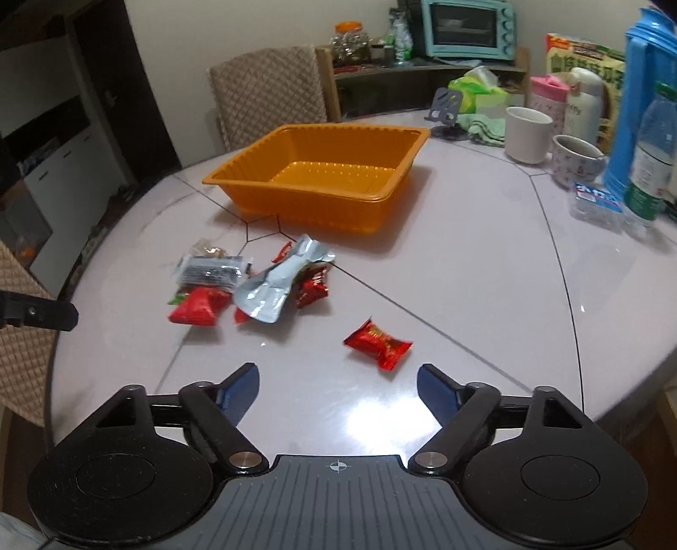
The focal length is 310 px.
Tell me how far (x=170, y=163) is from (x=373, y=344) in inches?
124.53

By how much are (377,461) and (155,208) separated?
634mm

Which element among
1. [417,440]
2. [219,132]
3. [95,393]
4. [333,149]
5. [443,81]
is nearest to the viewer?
[417,440]

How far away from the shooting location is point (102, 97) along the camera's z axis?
1940mm

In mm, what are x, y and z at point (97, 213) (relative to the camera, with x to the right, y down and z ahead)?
(-2120, -696, 2120)

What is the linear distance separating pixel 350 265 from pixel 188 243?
0.250m

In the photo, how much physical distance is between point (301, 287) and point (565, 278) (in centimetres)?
28.0

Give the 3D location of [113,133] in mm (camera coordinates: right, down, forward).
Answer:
(-2216, -1571, 2228)

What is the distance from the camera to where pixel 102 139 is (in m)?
2.139

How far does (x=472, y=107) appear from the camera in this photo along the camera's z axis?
0.549 m

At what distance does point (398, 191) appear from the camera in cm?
39.8

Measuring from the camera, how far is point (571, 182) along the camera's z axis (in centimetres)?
35.9

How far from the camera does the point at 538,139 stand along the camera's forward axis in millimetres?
393

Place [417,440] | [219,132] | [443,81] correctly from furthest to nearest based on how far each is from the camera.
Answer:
[219,132] → [443,81] → [417,440]

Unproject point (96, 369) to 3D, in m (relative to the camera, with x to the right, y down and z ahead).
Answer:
(-0.293, 0.093, 0.292)

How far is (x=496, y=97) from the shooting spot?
52.4cm

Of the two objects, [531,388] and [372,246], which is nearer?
[531,388]

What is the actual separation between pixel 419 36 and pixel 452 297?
1.252 meters

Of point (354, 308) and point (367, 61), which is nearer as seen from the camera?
point (354, 308)

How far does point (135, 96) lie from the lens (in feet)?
6.653

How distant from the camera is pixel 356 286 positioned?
0.316m

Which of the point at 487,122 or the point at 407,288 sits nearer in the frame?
the point at 407,288

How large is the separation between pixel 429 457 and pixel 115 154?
3.467 metres
